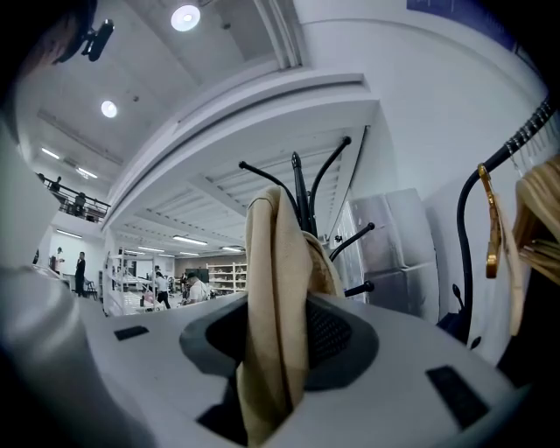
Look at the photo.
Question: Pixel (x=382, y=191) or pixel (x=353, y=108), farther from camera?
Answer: pixel (x=382, y=191)

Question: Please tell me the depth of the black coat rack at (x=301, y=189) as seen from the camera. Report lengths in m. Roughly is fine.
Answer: 0.4 meters

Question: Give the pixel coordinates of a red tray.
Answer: I can't tell, because I don't see any red tray.

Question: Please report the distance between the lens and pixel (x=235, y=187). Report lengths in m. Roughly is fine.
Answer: 2.0 meters

